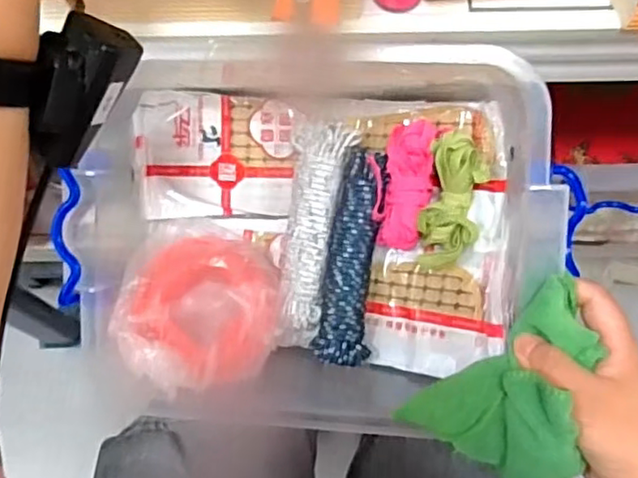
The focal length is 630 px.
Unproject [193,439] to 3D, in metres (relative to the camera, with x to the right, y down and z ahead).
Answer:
(-0.104, 0.164, 0.521)

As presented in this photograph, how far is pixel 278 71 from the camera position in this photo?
49.4 centimetres

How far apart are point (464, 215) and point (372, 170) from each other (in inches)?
2.92

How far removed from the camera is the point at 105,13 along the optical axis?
1.392ft

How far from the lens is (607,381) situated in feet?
1.213

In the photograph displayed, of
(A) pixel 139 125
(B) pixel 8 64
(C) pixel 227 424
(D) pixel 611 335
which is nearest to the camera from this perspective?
(B) pixel 8 64

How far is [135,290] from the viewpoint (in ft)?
1.490

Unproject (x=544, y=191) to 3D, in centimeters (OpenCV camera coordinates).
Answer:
(13.7, -3.0, 38.4)

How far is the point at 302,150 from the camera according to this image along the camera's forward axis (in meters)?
0.483

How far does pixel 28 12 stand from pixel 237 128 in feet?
0.804

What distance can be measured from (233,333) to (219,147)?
146 millimetres

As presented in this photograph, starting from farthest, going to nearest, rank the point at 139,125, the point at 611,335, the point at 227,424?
the point at 227,424 > the point at 139,125 > the point at 611,335

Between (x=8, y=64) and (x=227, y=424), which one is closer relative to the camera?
(x=8, y=64)

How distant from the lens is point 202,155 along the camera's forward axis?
0.490 meters

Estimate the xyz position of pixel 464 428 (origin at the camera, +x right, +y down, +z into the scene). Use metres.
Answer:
(0.090, 0.117, 0.394)

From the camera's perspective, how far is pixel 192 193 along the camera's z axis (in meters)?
0.495

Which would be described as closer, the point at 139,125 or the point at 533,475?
the point at 533,475

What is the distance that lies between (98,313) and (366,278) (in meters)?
0.197

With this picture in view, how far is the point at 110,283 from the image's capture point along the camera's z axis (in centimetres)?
43.9

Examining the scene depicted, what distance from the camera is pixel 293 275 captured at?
48.2 centimetres

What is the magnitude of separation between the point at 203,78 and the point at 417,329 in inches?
9.95

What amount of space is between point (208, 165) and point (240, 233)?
61mm
